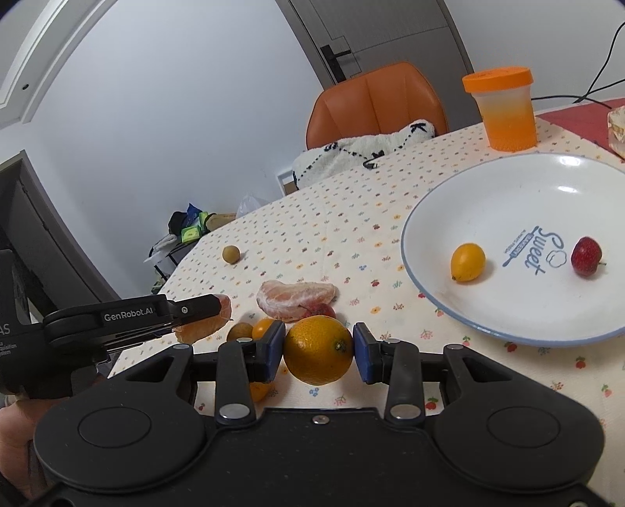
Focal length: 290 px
estimated 3D distance, the white plate at (508, 195) to the table at (352, 218) (metres) ... 0.185
estimated 3D distance, the spot at (342, 47) to the yellow-orange kumquat-like fruit at (468, 262) (metres) ... 1.621
estimated 3D distance, the spot at (315, 350) to the orange-lidded cup at (504, 109) (metres) ... 0.363
estimated 3D distance, the spot at (340, 189) to the whole orange at (318, 349) (metres) ... 0.370
estimated 3D distance, the spot at (448, 24) to the spot at (423, 136) (metres) ... 1.186
